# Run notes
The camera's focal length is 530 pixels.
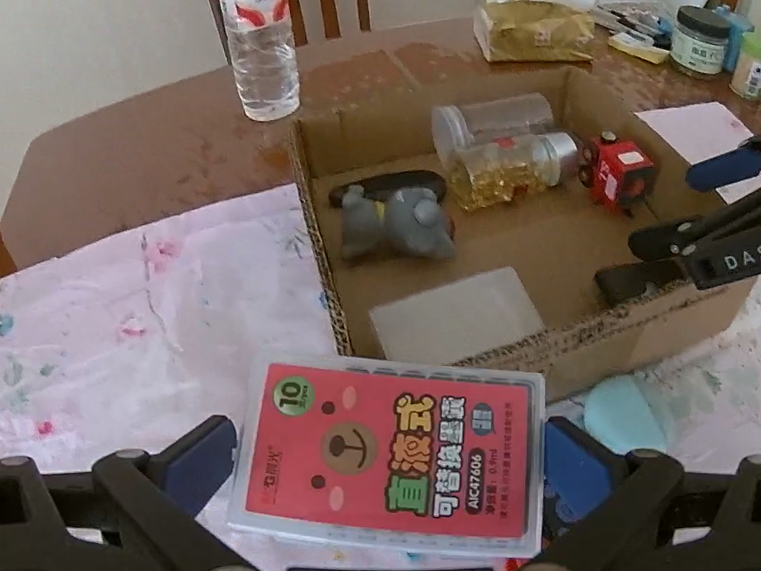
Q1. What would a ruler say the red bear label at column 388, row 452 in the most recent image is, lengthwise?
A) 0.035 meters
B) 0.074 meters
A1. B)

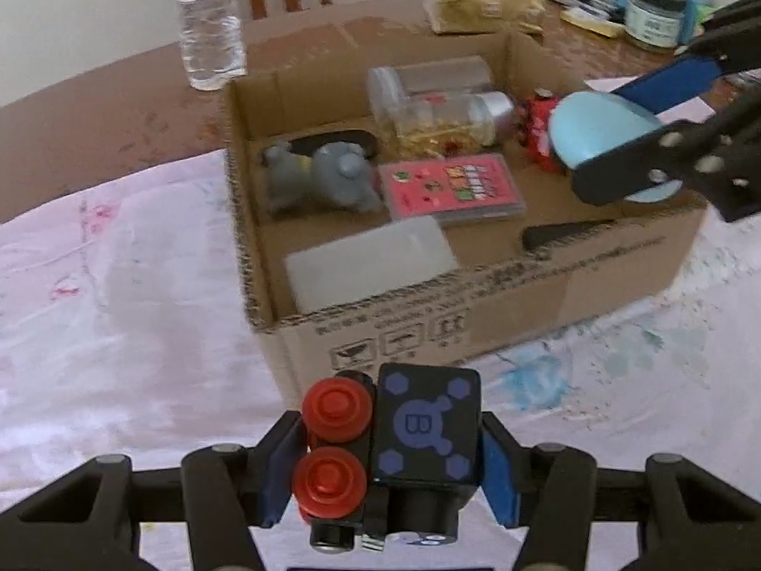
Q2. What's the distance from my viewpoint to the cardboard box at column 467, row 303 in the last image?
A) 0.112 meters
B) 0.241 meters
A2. B)

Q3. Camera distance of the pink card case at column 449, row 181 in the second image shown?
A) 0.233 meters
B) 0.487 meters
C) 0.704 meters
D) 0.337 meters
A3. D)

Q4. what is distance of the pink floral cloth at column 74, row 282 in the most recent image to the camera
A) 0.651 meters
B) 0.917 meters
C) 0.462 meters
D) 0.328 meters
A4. D)

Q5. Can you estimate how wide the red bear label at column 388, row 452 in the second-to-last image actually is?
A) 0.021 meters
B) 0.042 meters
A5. B)

